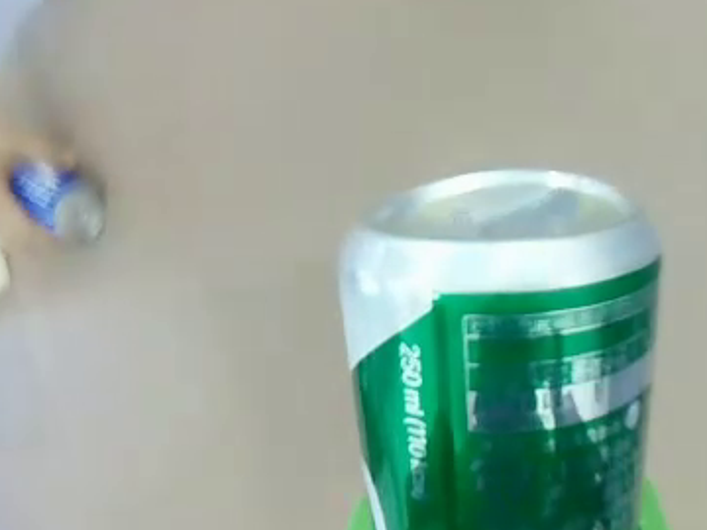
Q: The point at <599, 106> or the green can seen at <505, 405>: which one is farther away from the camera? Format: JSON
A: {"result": "point at <599, 106>"}
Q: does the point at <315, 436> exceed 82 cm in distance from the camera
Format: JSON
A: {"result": false}
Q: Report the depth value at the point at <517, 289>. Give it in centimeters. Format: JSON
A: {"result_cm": 10.3}
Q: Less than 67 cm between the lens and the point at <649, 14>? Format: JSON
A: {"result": true}
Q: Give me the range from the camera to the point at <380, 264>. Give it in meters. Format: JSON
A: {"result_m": 0.116}
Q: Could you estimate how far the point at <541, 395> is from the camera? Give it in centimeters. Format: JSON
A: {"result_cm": 10.7}
